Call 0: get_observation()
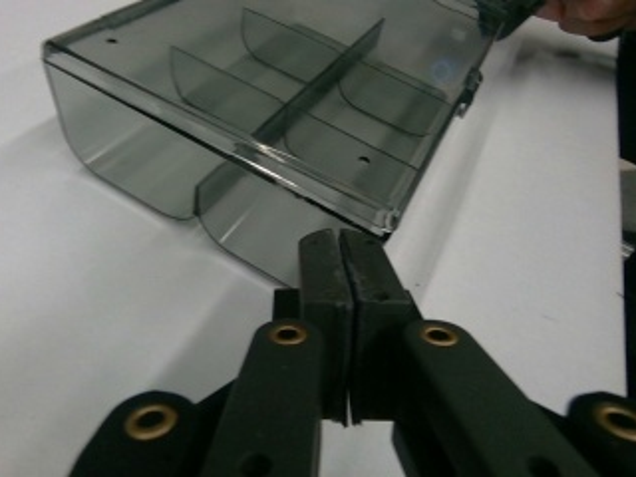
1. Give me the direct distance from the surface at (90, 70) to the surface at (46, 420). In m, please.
0.104 m
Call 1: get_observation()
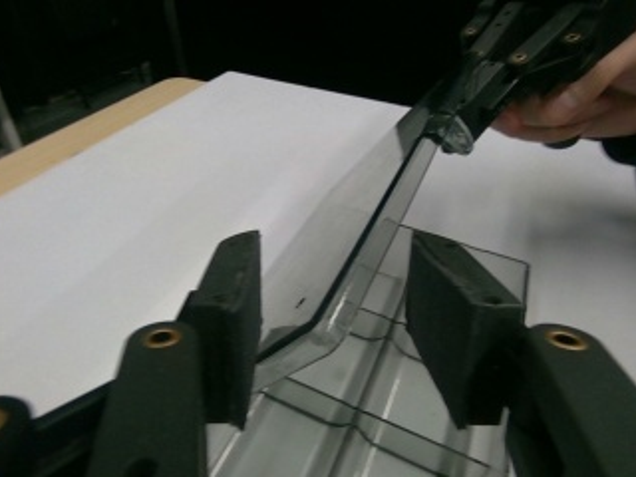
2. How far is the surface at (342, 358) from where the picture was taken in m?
0.252 m
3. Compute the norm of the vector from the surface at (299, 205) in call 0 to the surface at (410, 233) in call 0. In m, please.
0.081 m
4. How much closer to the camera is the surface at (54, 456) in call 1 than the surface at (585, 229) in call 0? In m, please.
0.163 m
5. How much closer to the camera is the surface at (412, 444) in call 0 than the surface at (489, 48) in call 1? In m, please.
0.140 m
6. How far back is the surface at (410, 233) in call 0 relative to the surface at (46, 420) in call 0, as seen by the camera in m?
0.077 m
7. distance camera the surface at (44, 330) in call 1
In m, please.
0.253 m
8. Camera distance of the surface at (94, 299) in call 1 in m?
0.274 m
